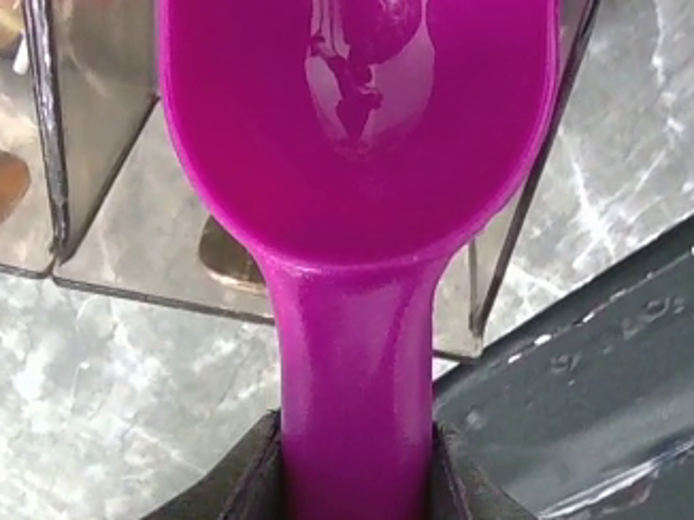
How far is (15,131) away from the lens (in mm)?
204

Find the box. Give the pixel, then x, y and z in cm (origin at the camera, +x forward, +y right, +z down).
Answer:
[35, 56], at (13.1, -4.7, -3.0)

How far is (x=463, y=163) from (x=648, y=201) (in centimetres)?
10.8

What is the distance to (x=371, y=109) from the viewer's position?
0.387 feet

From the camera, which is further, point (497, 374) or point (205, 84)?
point (497, 374)

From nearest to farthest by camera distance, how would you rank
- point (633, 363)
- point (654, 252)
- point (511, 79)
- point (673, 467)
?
1. point (511, 79)
2. point (654, 252)
3. point (633, 363)
4. point (673, 467)

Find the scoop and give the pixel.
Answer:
(360, 77)

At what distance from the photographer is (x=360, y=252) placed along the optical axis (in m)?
0.11

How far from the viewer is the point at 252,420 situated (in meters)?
0.28

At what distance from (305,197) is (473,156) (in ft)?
0.08

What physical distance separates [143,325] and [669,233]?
156 millimetres

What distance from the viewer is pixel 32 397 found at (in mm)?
292

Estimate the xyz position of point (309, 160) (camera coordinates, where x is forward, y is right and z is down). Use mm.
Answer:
(119, -5, -14)

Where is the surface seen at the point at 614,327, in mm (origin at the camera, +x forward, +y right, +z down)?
(230, 75, 19)

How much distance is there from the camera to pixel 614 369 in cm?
23.9

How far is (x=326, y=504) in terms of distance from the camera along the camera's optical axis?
12.1 centimetres

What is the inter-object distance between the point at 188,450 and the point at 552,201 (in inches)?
6.45

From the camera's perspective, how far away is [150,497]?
32.2cm

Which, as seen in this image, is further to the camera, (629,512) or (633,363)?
(629,512)
